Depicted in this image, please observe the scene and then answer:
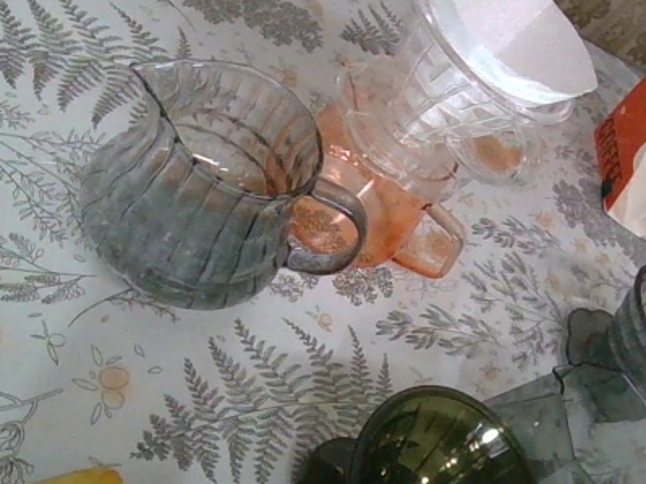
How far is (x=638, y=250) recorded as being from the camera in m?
0.610

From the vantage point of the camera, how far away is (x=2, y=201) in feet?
1.046

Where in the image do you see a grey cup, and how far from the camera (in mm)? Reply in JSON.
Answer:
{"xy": [595, 441], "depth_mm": 297}

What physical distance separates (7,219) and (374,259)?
20.2 centimetres

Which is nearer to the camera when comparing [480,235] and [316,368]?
[316,368]

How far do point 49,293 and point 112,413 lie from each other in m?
0.064

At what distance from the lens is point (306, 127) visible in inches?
12.38

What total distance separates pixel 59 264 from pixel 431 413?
191 millimetres

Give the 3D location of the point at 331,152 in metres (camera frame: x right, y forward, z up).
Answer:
(0.005, 0.365, 0.051)

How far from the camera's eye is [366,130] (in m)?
0.337

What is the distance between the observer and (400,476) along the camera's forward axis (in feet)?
0.983

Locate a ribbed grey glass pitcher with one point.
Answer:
(198,198)

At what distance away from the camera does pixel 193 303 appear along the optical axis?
31.8 centimetres

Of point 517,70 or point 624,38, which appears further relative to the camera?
point 624,38

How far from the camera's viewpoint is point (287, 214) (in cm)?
30.6

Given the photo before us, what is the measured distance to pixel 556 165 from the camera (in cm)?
60.5

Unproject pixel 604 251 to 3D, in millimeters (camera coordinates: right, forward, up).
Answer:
(267, 573, -9)

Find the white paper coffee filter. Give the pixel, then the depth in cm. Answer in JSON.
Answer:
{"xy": [505, 10], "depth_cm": 30.2}

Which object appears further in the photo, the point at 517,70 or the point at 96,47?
the point at 96,47

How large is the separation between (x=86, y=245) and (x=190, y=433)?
10.7 cm
